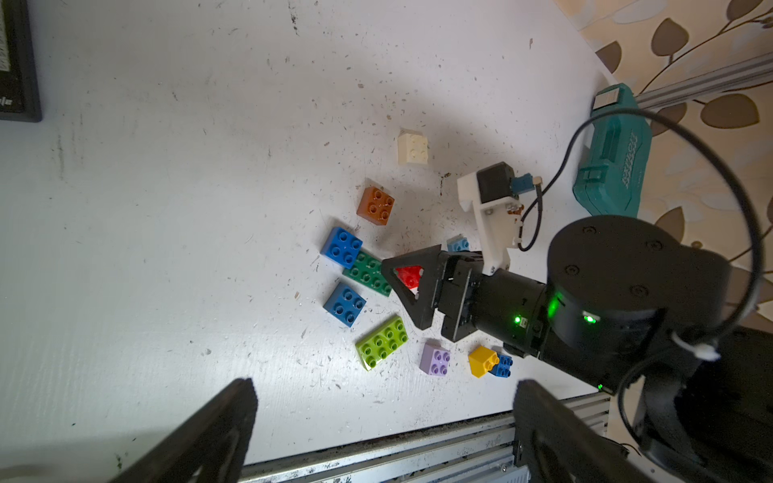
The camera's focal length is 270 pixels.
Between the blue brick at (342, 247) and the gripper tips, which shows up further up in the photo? the blue brick at (342, 247)
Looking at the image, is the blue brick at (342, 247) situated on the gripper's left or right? left
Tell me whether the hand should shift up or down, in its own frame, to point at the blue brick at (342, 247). down
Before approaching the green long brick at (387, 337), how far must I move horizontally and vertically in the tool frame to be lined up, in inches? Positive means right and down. 0.1, 6.0
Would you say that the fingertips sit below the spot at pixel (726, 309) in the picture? yes
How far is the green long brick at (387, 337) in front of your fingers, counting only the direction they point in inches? 6.9
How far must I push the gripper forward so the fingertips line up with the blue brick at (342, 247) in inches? 7.4
